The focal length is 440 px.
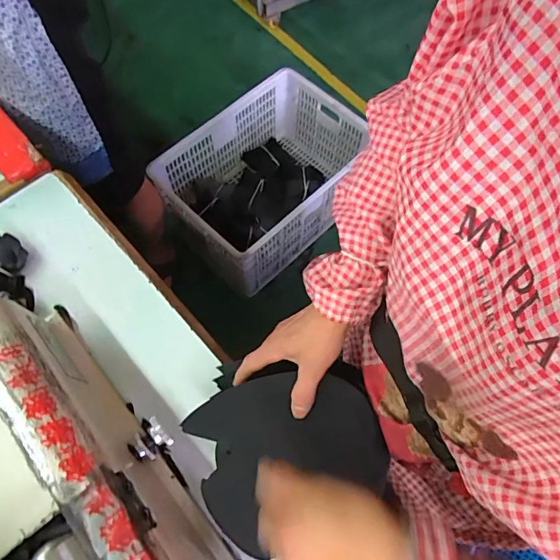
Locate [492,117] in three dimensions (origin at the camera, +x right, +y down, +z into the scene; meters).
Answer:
(0.110, -0.084, 0.227)

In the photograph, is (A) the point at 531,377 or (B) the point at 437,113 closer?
(A) the point at 531,377

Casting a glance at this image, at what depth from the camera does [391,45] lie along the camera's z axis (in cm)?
185.5

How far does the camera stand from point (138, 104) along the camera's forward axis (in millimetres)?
1577

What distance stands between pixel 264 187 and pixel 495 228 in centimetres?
119.3

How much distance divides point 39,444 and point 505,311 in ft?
1.229

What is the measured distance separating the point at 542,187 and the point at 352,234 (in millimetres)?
206

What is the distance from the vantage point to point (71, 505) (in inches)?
14.11

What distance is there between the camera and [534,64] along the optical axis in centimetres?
21.2

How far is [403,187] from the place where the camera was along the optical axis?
0.292 meters

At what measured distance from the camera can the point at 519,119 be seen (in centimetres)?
22.2

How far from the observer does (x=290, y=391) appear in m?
0.439

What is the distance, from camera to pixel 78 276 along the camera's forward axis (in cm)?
59.7

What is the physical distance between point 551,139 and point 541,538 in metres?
0.221

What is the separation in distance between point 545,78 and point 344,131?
1.258 m

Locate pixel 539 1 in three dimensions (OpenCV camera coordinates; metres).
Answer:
(0.122, -0.131, 0.206)

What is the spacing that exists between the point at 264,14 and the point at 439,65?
71.22 inches

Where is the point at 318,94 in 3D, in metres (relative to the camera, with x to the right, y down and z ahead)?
(0.122, -0.587, 1.381)

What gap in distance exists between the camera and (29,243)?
601 millimetres

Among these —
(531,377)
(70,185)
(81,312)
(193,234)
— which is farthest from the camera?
(193,234)

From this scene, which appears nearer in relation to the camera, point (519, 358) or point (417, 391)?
point (519, 358)

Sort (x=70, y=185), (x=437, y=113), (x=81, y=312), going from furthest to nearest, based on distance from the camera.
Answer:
(x=70, y=185), (x=81, y=312), (x=437, y=113)

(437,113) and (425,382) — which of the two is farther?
(425,382)
